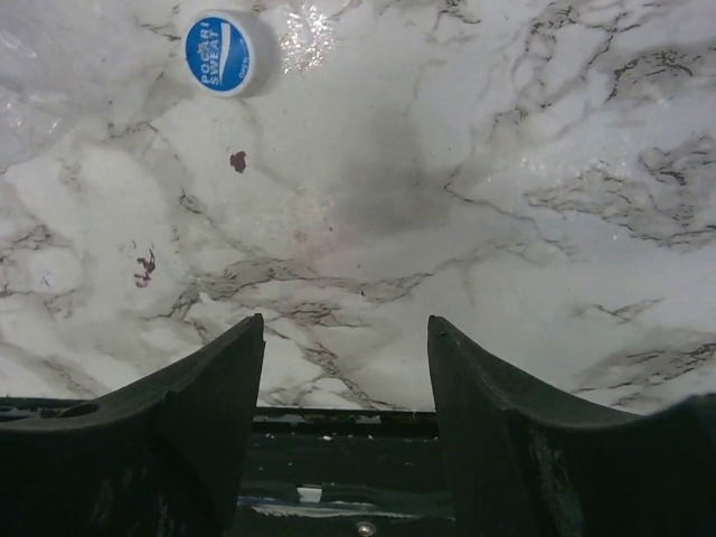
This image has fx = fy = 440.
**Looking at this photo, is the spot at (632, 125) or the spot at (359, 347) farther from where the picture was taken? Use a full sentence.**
Between the spot at (632, 125) and the spot at (359, 347), the more distant from the lens is the spot at (359, 347).

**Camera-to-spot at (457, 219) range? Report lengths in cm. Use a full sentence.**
From the look of it, the spot at (457, 219) is 18.5cm from the camera.

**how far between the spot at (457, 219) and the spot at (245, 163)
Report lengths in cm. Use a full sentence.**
A string stretched from the spot at (457, 219) to the spot at (245, 163) would measure 9.4cm.

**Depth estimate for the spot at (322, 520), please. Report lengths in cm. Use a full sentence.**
The distance from the camera to the spot at (322, 520) is 28.9cm.

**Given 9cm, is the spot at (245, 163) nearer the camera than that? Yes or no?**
No

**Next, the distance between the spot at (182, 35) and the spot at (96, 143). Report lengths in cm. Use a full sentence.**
The distance from the spot at (182, 35) to the spot at (96, 143) is 6.7cm.

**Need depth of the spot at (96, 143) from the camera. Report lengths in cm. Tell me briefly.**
The spot at (96, 143) lies at roughly 19.9cm from the camera.

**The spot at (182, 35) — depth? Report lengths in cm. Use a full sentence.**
The distance from the camera to the spot at (182, 35) is 17.1cm.

